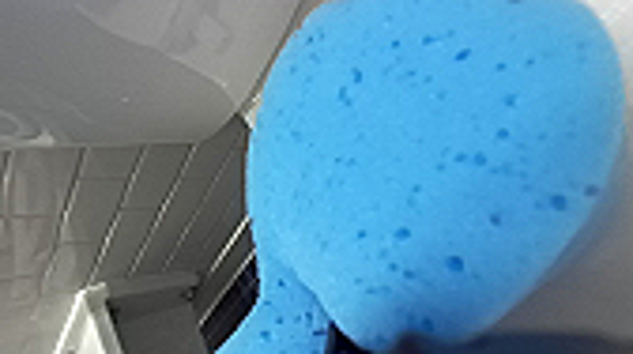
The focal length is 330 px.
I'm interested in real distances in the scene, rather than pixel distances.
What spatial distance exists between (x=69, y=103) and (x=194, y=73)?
8.5cm

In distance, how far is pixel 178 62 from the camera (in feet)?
0.769

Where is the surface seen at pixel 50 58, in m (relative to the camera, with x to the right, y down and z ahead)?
(-0.151, -0.072, 0.193)

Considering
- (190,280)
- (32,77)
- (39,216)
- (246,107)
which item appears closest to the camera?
(32,77)

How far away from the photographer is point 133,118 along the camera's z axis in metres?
0.258

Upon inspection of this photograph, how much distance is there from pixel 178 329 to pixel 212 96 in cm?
81.1

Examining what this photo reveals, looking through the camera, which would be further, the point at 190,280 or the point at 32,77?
the point at 190,280

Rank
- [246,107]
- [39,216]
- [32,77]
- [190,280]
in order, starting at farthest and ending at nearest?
[190,280] → [39,216] → [246,107] → [32,77]

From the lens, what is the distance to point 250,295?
39.51 inches

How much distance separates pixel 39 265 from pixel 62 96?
51.8cm

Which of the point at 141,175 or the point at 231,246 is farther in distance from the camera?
the point at 231,246

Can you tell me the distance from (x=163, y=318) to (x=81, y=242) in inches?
15.04

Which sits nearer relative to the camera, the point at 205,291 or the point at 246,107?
the point at 246,107

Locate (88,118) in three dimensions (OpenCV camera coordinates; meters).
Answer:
(-0.160, -0.045, 0.240)

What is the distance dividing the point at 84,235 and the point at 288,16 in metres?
0.554

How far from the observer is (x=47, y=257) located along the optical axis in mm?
575

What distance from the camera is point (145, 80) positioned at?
23.3cm

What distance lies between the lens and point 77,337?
71.2 centimetres

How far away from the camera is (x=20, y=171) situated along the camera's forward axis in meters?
0.435

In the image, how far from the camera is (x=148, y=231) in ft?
2.222

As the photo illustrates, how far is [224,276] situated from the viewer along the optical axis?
39.70 inches

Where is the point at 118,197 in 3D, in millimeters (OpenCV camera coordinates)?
(-326, 30, 567)

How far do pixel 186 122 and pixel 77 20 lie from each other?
0.378 feet
